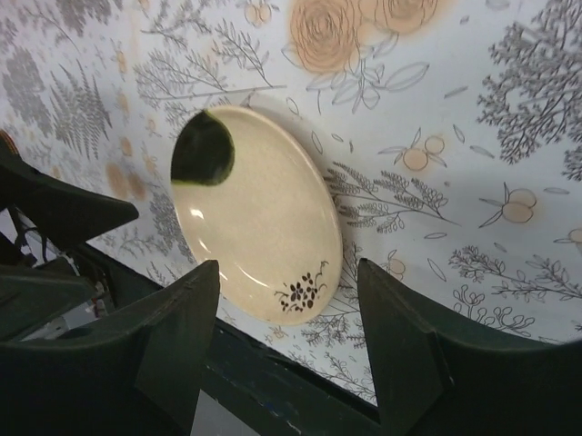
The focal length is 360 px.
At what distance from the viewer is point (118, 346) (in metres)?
0.063

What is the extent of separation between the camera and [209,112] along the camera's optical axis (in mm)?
215

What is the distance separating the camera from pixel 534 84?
5.04 inches

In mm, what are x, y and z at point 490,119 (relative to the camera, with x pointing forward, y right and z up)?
(141, 79, 41)

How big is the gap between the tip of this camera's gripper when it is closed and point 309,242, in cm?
7.6

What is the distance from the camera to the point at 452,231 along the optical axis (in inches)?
6.56

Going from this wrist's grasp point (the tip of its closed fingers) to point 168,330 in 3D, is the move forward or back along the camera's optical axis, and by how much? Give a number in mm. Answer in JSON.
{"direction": "back", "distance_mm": 62}

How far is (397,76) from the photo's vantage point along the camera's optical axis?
157 millimetres

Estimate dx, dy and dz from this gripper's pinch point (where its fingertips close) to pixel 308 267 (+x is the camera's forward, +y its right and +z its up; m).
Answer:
(0.079, 0.012, -0.010)

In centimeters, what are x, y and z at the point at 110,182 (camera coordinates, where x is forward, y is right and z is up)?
(38.3, -19.5, 4.3)

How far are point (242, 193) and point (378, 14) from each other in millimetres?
139

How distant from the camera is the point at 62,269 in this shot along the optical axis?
0.523 metres

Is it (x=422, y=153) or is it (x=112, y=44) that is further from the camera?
(x=112, y=44)

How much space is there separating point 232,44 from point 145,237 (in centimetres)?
24.0

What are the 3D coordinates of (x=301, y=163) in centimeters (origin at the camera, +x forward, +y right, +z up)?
(19.5, 0.6, 3.2)

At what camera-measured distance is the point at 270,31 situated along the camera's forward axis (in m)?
0.190

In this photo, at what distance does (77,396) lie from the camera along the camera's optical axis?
5.6 centimetres

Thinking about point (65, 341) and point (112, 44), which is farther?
point (112, 44)

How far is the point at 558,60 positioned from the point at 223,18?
0.554 ft

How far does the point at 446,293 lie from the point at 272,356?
0.180 meters

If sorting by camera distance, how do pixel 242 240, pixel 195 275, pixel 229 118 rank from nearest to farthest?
1. pixel 195 275
2. pixel 229 118
3. pixel 242 240

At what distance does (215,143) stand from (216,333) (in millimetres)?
207

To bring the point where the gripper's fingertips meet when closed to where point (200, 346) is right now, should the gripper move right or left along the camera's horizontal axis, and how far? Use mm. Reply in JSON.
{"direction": "left", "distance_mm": 28}

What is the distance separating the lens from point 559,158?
131 mm

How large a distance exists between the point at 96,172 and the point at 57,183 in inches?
5.44

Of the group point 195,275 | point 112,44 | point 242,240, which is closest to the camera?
point 195,275

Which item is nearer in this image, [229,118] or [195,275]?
[195,275]
